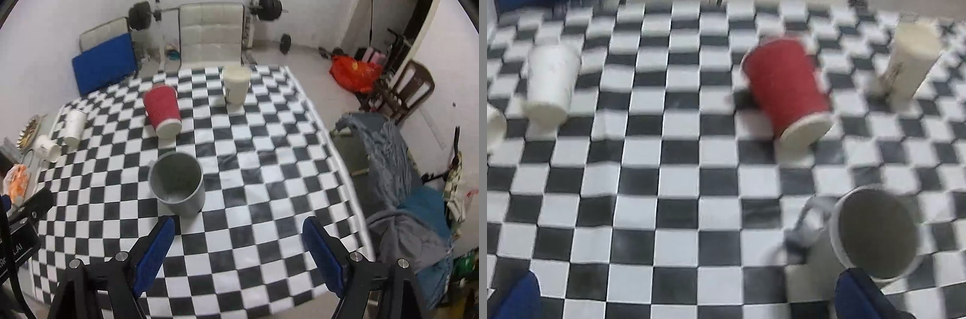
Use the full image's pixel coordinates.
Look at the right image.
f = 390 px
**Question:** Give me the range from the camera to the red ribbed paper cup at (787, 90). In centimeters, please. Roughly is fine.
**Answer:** Estimated at 40 centimeters.

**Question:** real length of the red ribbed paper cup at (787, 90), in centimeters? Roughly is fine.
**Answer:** I'd guess 13 centimeters.

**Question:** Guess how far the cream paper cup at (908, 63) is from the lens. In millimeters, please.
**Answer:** 424 millimeters.

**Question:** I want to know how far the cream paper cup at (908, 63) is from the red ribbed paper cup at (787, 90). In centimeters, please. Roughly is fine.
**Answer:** About 18 centimeters apart.

